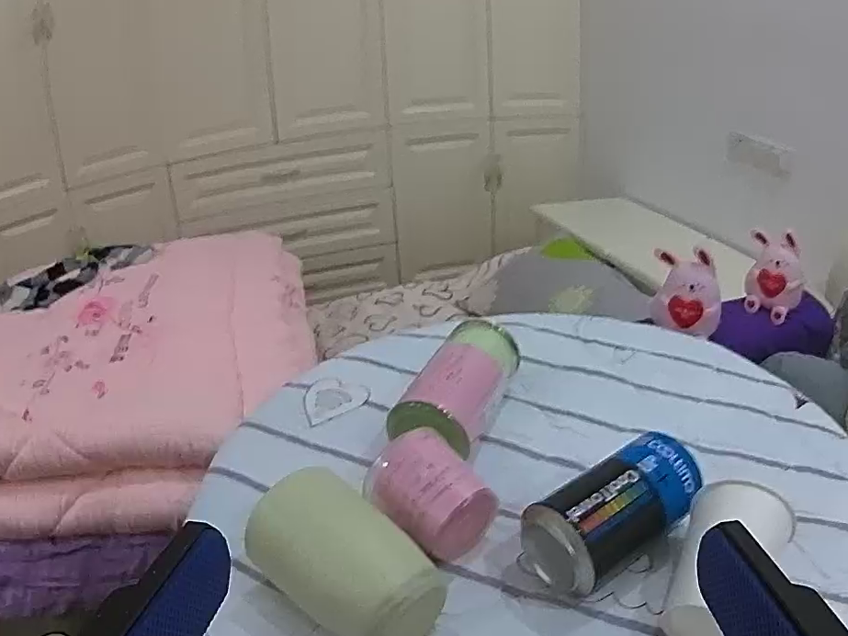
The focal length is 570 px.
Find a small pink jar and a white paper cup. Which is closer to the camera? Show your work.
Small pink jar: at (418, 482), depth ≈ 34.0 cm
White paper cup: at (689, 623), depth ≈ 26.5 cm
Comparison: 26.5 < 34.0
Closer to the camera: white paper cup
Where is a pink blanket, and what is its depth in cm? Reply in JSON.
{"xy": [82, 415], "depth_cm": 73.7}
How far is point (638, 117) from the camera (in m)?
1.74
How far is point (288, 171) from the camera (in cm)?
182.2
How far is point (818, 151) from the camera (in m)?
1.10
